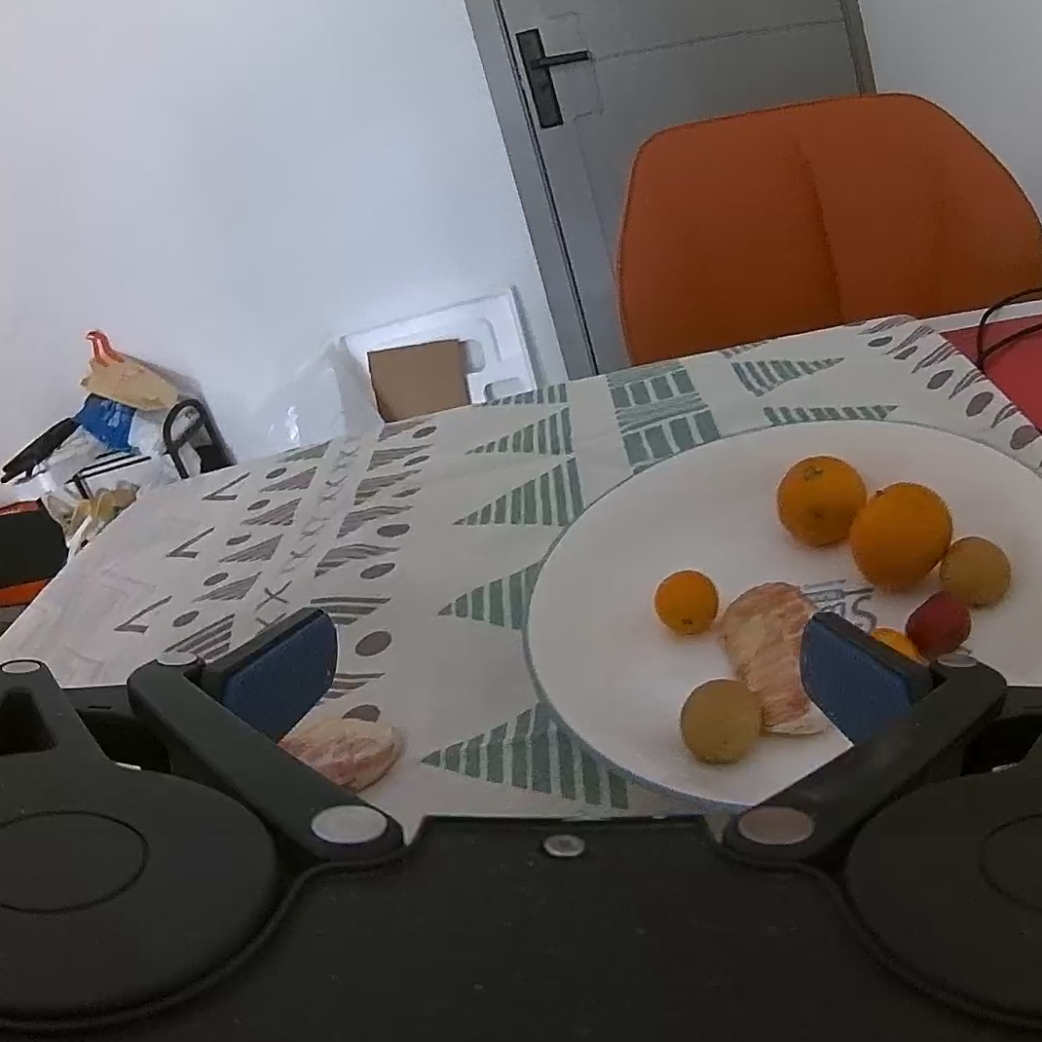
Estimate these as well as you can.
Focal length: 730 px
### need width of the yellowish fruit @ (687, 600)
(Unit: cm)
about 2.4 cm

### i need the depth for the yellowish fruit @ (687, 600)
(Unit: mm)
about 263 mm

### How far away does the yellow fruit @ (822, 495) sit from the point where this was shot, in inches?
about 11.0 in

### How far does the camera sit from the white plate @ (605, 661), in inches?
about 9.8 in

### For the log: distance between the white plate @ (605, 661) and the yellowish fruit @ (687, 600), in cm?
about 3.9 cm

